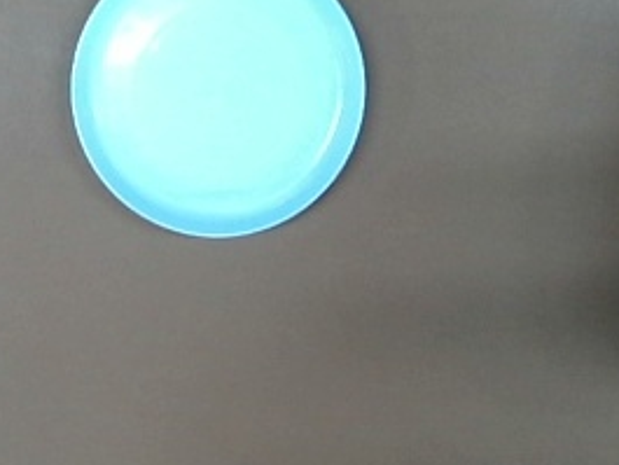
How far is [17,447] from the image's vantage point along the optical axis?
613 mm

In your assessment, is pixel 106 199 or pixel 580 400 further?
pixel 580 400

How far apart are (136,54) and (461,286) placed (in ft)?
0.85

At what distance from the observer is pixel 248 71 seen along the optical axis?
0.58 meters

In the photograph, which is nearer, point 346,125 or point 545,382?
point 346,125

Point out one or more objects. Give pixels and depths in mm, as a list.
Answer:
- plate (220, 85): 578 mm

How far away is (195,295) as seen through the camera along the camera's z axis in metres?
0.60

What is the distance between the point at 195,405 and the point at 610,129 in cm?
32.7

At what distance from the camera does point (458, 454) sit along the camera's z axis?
633 millimetres

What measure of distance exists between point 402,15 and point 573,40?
4.28 inches

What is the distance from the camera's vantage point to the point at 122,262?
0.60 meters

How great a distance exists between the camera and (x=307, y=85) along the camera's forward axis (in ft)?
1.91

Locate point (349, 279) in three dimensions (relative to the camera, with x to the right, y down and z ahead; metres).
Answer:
(0.024, 0.031, 0.609)

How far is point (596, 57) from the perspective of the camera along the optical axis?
0.60m

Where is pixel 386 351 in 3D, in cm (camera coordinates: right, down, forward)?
(5.0, 8.0, 61.8)

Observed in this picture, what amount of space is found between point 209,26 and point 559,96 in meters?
0.23

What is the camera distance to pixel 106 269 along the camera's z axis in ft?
1.96
